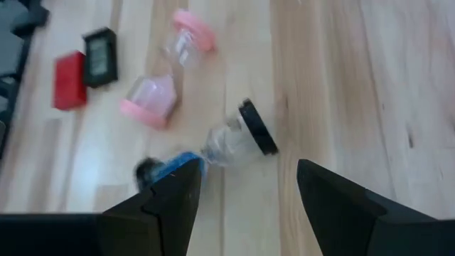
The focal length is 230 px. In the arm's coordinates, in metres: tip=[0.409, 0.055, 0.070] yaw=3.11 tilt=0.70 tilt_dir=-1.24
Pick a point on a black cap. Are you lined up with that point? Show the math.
Black cap: at (258, 127)
Where the gripper would land if lowered straight down: (269, 179)
Error right in the picture ≈ -0.001 m
Error up in the picture ≈ 0.029 m
Picture right, in the arm's axes = (cos(yaw), sin(yaw)) = (cos(3.11), sin(3.11)) = (-1.000, 0.032)
Picture up, in the arm's axes = (-sin(yaw), cos(yaw)) = (-0.032, -1.000)
Move = error right × picture right + error up × picture up = -0.001 × (-1.000, 0.032) + 0.029 × (-0.032, -1.000) = (0.000, -0.029) m
New position = tip + move = (0.409, 0.055) + (0.000, -0.029) = (0.409, 0.026) m
Length of the move = √(0.000² + (-0.029)²) = 0.029 m
Lined up (within 0.02 m)? 0.029 ≥ 0.02, so no
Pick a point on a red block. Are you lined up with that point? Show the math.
Red block: at (70, 90)
Where the gripper would land if lowered straight down: (269, 179)
Error right in the picture ≈ -0.207 m
Error up in the picture ≈ 0.095 m
Picture right, in the arm's axes = (cos(yaw), sin(yaw)) = (cos(3.11), sin(3.11)) = (-1.000, 0.032)
Picture up, in the arm's axes = (-sin(yaw), cos(yaw)) = (-0.032, -1.000)
Move = error right × picture right + error up × picture up = -0.207 × (-1.000, 0.032) + 0.095 × (-0.032, -1.000) = (0.204, -0.102) m
New position = tip + move = (0.409, 0.055) + (0.204, -0.102) = (0.613, -0.047) m
Length of the move = √(0.204² + (-0.102)²) = 0.228 m
Lined up (within 0.02 m)? 0.228 ≥ 0.02, so no
